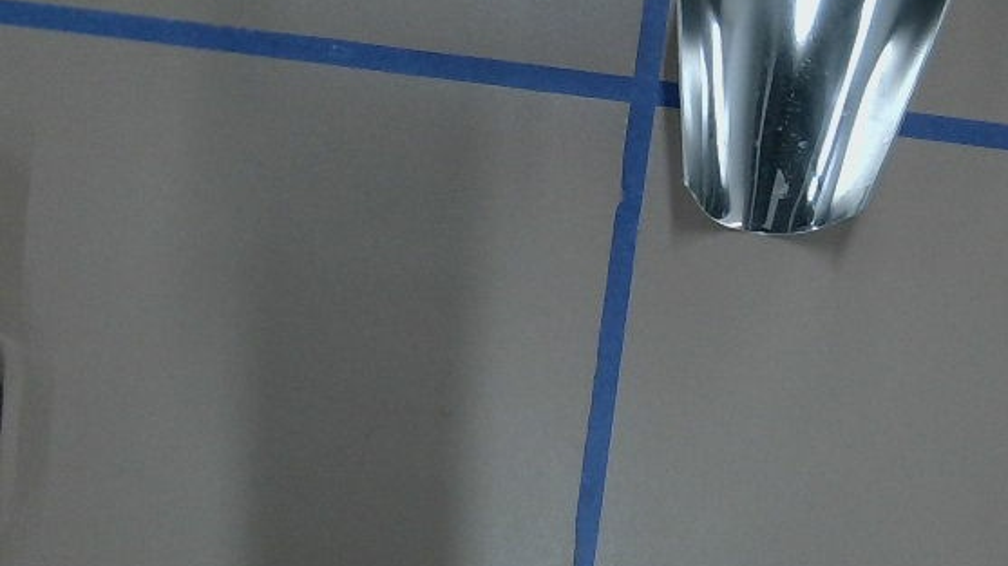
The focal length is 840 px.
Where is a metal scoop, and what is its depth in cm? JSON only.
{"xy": [813, 47], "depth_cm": 29.6}
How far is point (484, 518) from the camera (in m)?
0.34
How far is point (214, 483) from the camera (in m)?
0.34
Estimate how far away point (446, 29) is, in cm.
32.8
